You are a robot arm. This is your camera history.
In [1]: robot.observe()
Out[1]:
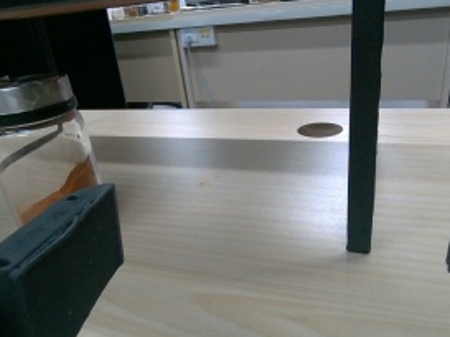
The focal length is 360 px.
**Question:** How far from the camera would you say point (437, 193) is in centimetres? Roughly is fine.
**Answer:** 28

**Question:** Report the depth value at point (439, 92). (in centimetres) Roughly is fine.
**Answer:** 118

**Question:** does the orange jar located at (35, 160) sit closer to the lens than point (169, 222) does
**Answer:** yes

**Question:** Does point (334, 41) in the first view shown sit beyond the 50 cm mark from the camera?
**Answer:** yes

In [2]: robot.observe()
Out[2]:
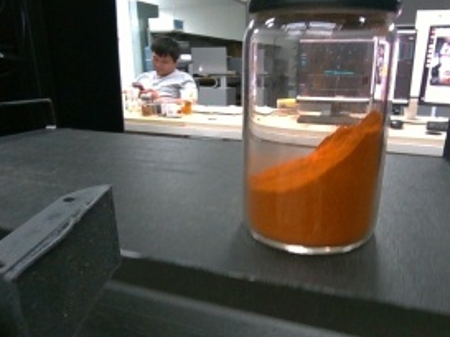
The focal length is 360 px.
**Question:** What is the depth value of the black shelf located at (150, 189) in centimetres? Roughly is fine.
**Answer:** 22

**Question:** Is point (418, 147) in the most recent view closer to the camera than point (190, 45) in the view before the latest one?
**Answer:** yes

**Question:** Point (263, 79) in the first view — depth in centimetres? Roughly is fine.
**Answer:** 147

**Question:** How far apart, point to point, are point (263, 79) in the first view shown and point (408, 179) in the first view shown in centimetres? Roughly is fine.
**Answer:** 122

